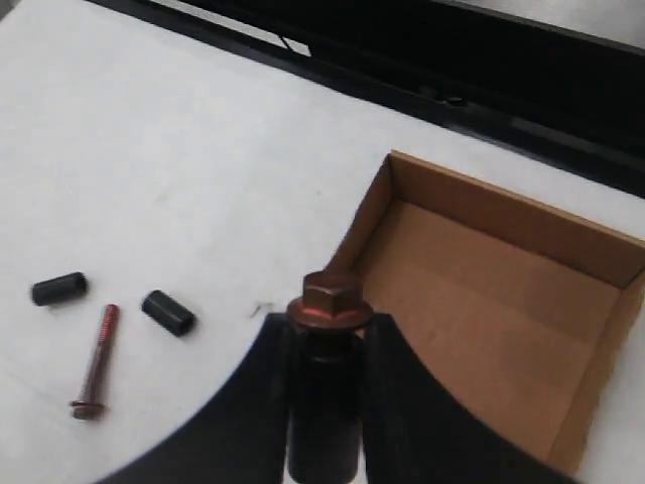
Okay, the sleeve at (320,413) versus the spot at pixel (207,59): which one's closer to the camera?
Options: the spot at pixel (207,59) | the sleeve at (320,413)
the sleeve at (320,413)

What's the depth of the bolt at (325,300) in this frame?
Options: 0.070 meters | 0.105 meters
0.105 meters

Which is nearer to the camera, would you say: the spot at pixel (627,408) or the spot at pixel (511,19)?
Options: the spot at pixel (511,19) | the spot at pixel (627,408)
the spot at pixel (627,408)

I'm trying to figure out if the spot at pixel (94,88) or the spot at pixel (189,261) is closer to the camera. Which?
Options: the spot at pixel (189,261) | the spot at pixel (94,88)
the spot at pixel (189,261)

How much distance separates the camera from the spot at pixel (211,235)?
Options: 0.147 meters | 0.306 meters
0.306 meters

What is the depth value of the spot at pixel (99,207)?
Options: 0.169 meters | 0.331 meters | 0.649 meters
0.331 meters

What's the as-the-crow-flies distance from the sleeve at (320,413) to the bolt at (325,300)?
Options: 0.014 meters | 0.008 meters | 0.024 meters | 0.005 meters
0.024 meters

